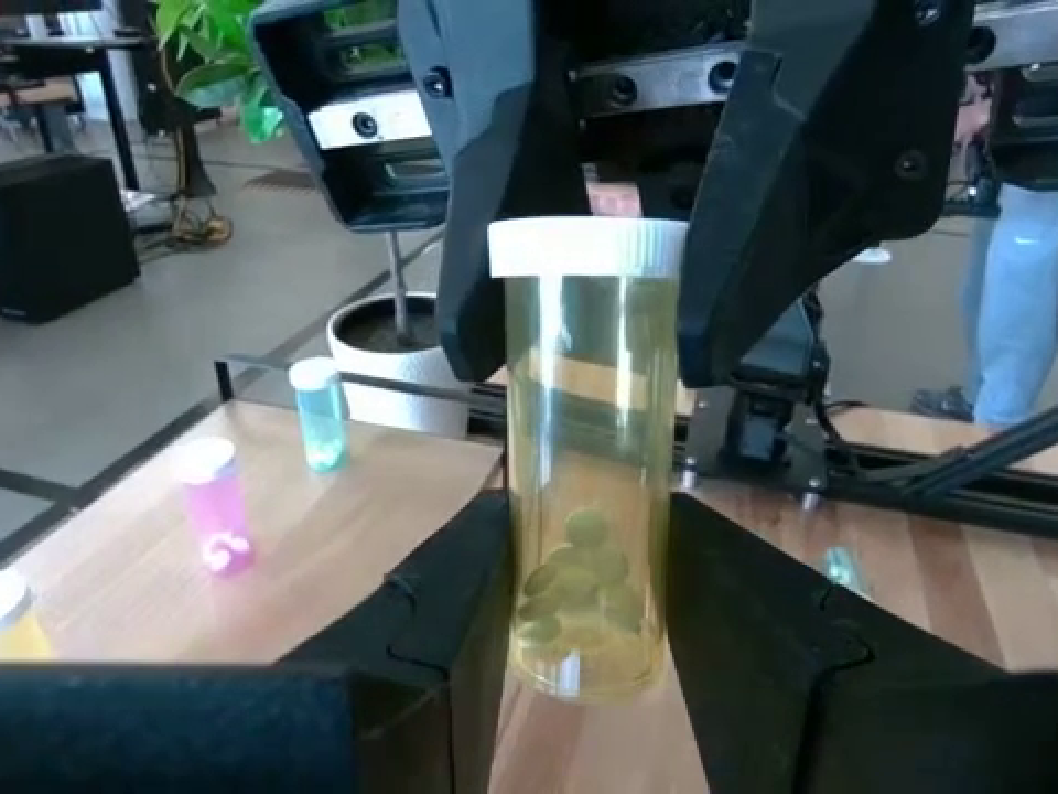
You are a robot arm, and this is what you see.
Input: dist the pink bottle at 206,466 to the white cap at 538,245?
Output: Around 28 cm.
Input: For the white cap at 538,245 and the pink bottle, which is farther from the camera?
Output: The pink bottle.
